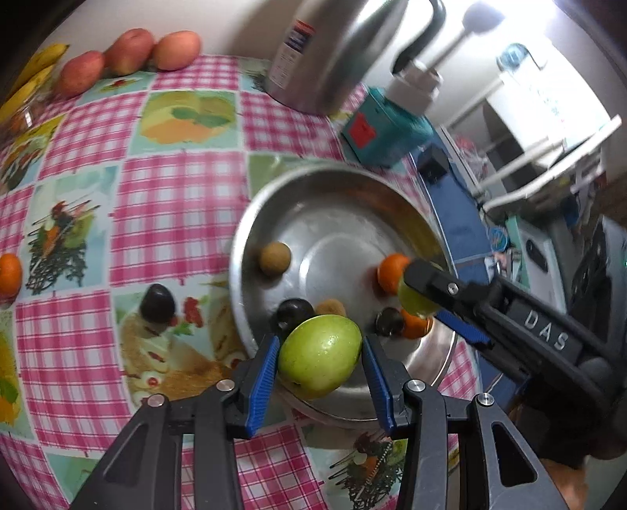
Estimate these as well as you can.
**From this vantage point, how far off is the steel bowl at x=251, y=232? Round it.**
Approx. 0.16 m.

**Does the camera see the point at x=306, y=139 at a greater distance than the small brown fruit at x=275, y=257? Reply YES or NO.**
YES.

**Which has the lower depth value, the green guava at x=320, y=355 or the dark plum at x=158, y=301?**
The green guava.

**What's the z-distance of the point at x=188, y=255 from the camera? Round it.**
Approx. 0.16 m.

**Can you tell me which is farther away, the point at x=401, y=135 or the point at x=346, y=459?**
The point at x=401, y=135.

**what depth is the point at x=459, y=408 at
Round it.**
Approx. 0.06 m.

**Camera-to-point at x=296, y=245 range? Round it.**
Approx. 0.20 m.

